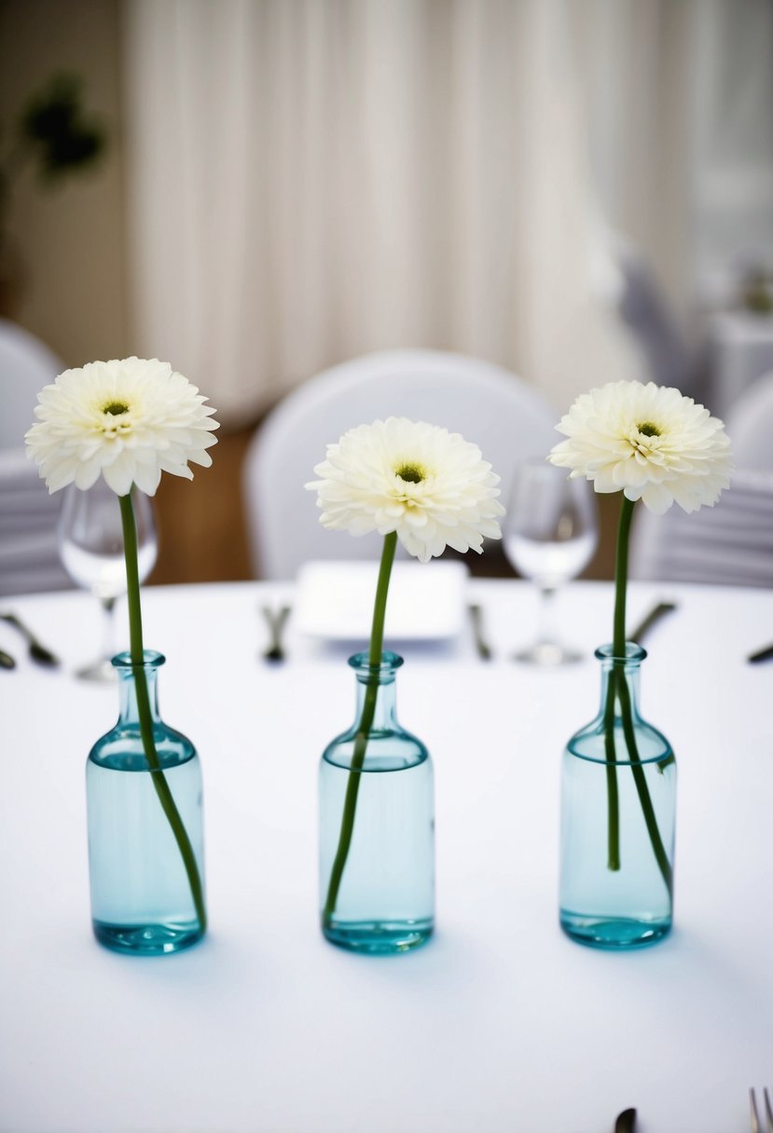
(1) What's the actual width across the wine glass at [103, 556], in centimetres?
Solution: about 7.3 cm
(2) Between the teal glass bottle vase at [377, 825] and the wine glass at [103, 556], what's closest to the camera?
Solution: the teal glass bottle vase
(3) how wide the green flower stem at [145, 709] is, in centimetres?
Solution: about 0.6 cm
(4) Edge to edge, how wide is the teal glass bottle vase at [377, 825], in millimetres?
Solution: about 63 mm
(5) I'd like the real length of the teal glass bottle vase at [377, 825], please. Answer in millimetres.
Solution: about 166 mm
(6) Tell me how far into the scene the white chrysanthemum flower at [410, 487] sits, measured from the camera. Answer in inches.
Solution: about 41.4 in
